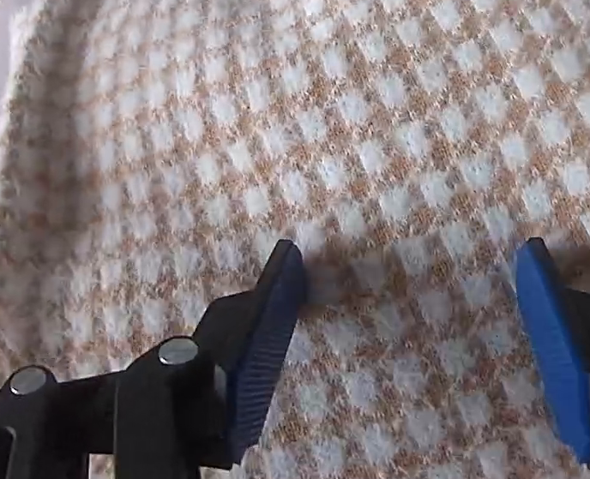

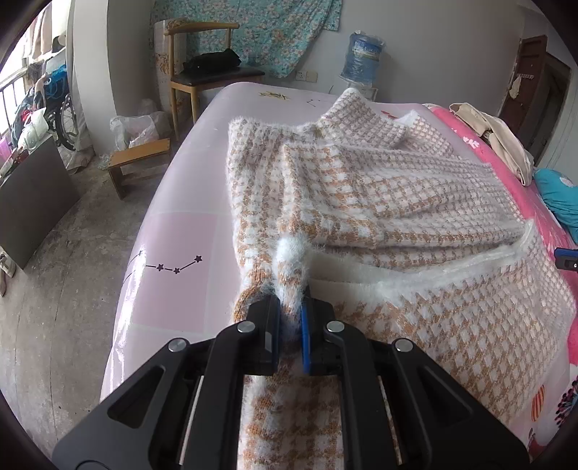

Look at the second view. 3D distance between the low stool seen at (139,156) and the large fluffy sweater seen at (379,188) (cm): 88
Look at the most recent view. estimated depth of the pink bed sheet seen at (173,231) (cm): 15
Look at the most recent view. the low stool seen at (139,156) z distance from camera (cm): 69
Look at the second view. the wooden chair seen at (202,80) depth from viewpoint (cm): 71
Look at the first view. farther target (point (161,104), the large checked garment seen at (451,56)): point (161,104)
